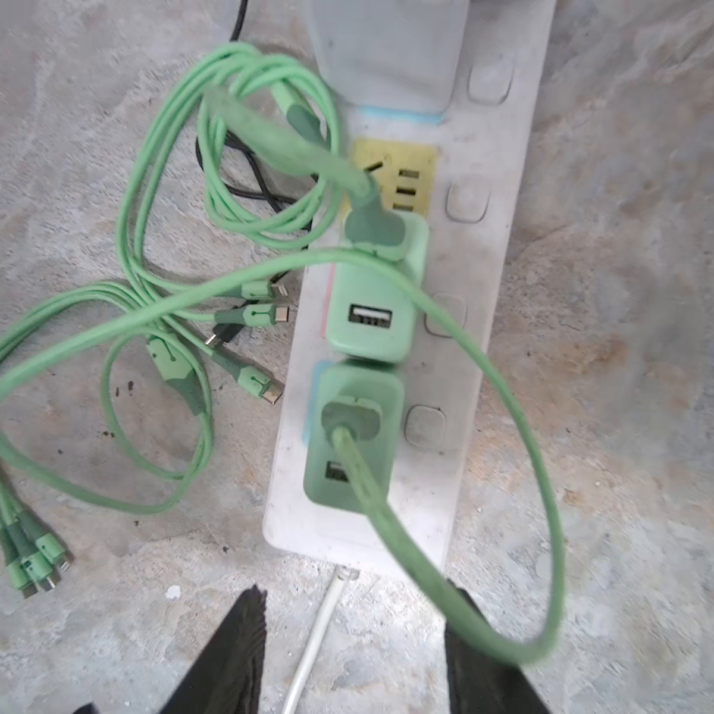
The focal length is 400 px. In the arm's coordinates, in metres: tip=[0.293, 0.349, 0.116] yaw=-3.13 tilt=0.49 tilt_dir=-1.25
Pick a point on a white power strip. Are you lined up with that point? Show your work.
White power strip: at (479, 137)
Going straight down, the gripper lands at: (383, 496)
Error right in the image ≈ 0.040 m
Error up in the image ≈ 0.140 m
Image right, in the arm's axes = (cos(yaw), sin(yaw)) = (cos(-3.13), sin(-3.13)) = (-1.000, -0.012)
Image up, in the arm's axes = (-sin(yaw), cos(yaw)) = (0.012, -1.000)
Move = error right * image right + error up * image up = 0.040 * (-1.000, -0.012) + 0.140 * (0.012, -1.000) = (-0.038, -0.140) m
Goal = tip + move = (0.293, 0.349) + (-0.038, -0.140) = (0.255, 0.209) m
Distance to move = sqrt((-0.038)^2 + (-0.140)^2) = 0.145 m
Lined up (within 0.02 m)? 0.145 >= 0.02, so no
